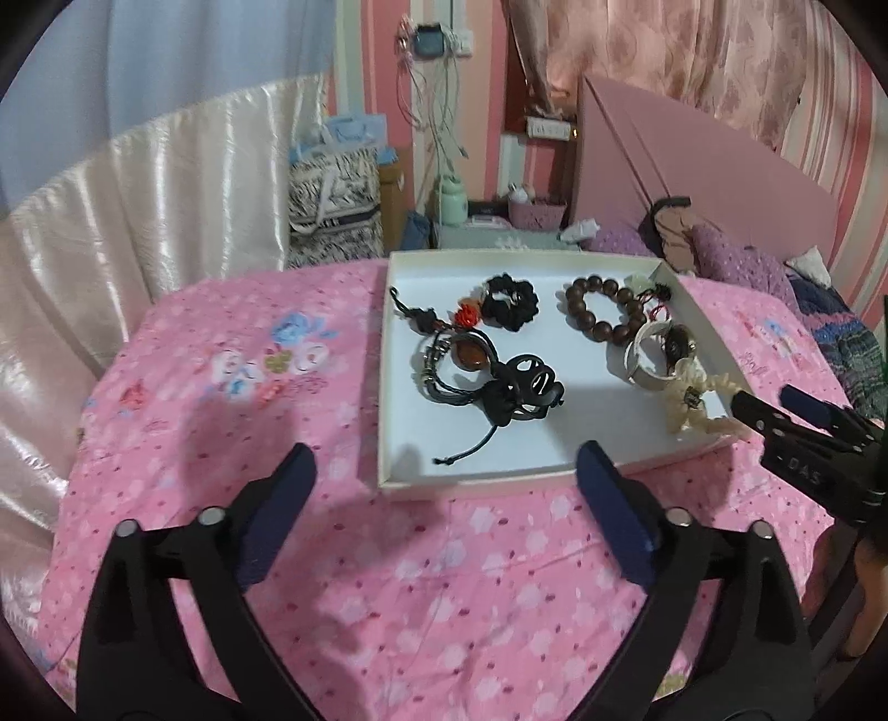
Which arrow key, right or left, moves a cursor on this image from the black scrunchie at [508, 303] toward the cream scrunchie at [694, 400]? Right
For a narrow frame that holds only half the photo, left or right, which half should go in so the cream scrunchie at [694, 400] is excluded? Left
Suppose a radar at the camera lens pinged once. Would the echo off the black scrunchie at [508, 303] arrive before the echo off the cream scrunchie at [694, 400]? No
